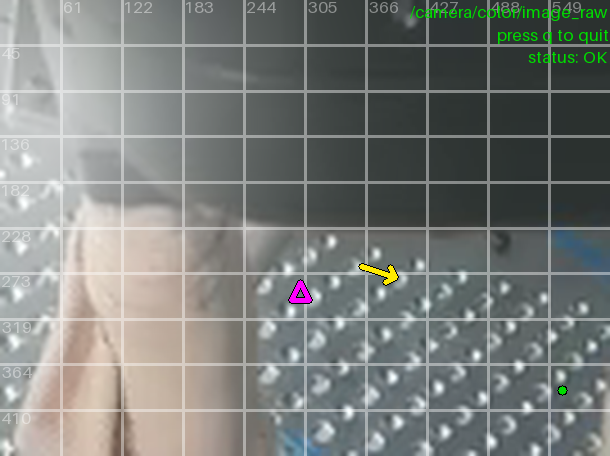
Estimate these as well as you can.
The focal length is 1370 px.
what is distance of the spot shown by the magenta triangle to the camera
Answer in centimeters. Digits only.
51.2
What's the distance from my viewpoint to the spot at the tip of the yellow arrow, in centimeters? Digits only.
54.1
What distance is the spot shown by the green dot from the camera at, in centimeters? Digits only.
54.0
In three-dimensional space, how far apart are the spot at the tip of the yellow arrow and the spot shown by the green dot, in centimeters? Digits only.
8.1
